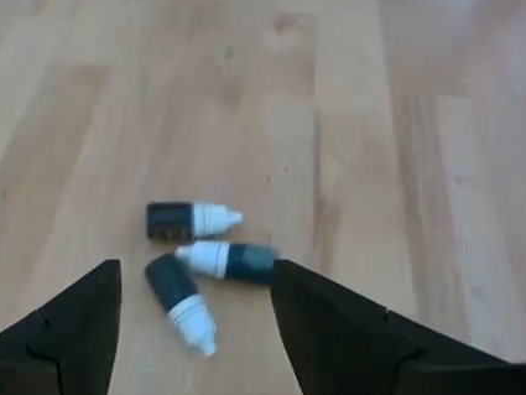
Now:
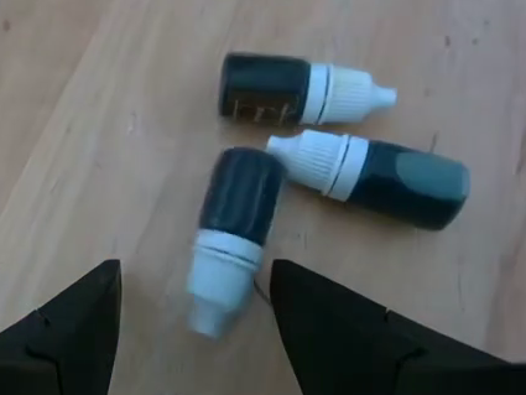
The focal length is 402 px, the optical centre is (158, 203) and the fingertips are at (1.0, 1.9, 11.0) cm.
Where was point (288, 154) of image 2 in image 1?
[189, 256]
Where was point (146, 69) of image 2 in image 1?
[100, 216]
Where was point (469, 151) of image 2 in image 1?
[288, 240]
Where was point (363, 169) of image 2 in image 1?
[227, 259]
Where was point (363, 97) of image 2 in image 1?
[223, 219]
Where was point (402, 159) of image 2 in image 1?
[246, 250]
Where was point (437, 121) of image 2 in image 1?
[269, 226]
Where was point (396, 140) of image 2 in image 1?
[246, 240]
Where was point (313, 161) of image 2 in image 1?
[203, 258]
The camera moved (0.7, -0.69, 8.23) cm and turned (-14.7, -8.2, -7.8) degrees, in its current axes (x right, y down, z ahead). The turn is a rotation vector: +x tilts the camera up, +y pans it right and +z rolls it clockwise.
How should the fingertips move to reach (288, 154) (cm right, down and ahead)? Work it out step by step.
Match in image 1: (189, 256)
Lens distortion: small
Corrected for the turn = (189, 256) rotated by (14.7, 8.2, 7.8) degrees = (247, 160)
Disparity in x = 247 - 288 = -41 px
Pixels from centre = 247 - 158 = 89 px
Depth = (focal length · move right - pixels from centre · move ahead) / disparity = (402 · 0.7 - 89 · 8.23) / (-41) = (281.4 - 732.47) / (-41) = -451.07 / (-41) = 11.0 cm
Right of the camera = (x - centre x) · depth / focal length = (288 - 158) · 11.0 / 402 = 3.6 cm
Down from the camera = (y - centre y) · depth / focal length = (154 - 203) · 11.0 / 402 = -1.3 cm
Offset = (right, down, depth) - fingertips = (3.6, -1.3, 11.0) - (1.0, 1.9, 11.0) = (2.6, -3.2, 0.0) cm
Between the fingers? no
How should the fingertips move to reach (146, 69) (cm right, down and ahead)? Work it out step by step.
Match in image 1: (100, 216)
Lens distortion: small
Corrected for the turn = (100, 216) rotated by (14.7, 8.2, 7.8) degrees = (163, 108)
Disparity in y = 108 - 69 = 39 px
Pixels from centre = 108 - 203 = -95 px
Depth = (focal length · move down - pixels from centre · move ahead) / disparity = (402 · (-0.69) - (-95) · 8.23) / 39 = (-277.38 - (-781.85)) / 39 = 504.47 / 39 = 12.9 cm
Right of the camera = (x - centre x) · depth / focal length = (146 - 158) · 12.9 / 402 = -0.4 cm
Down from the camera = (y - centre y) · depth / focal length = (69 - 203) · 12.9 / 402 = -4.3 cm
Offset = (right, down, depth) - fingertips = (-0.4, -4.3, 12.9) - (1.0, 1.9, 11.0) = (-1.4, -6.2, 1.9) cm
Between the fingers? no
